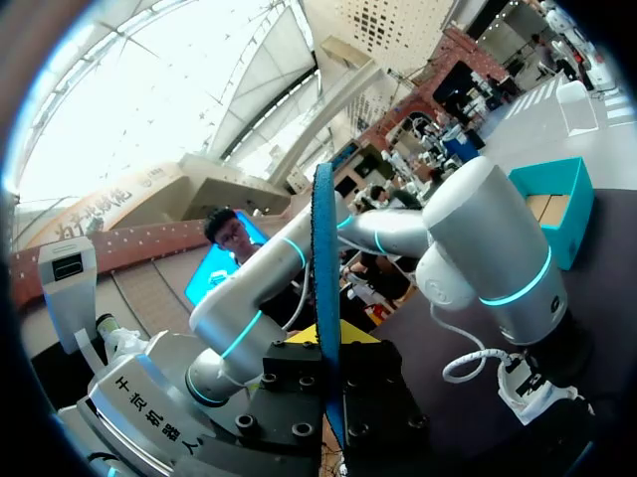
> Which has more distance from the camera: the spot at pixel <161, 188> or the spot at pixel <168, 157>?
spot at pixel <168, 157>
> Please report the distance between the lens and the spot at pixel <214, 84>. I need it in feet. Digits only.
11.4
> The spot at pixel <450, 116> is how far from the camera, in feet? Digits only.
15.1
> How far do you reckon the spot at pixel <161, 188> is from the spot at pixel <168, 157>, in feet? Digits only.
4.2
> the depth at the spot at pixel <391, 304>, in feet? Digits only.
7.1
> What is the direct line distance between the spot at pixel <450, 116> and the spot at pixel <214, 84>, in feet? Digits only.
21.4
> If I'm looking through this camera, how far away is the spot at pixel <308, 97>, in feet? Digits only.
20.3
